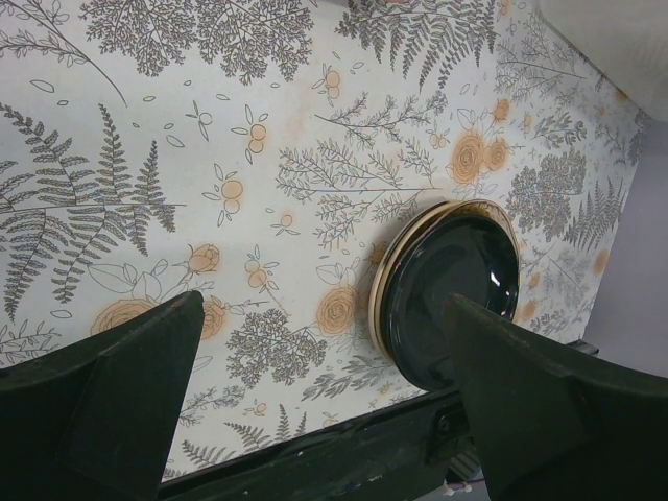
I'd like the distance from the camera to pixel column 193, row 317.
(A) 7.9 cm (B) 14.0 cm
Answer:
B
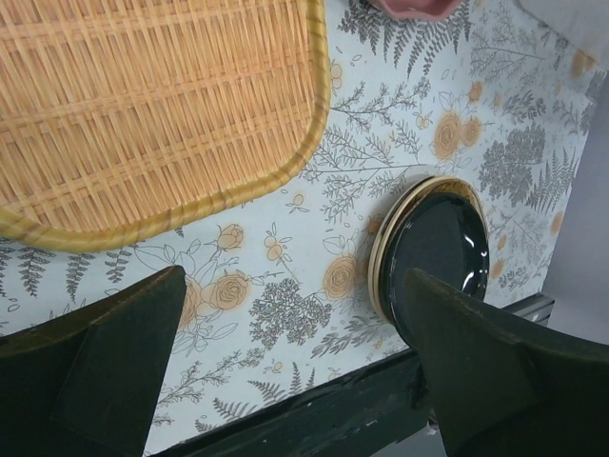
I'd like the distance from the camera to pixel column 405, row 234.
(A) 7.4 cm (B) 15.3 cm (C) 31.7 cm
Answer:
C
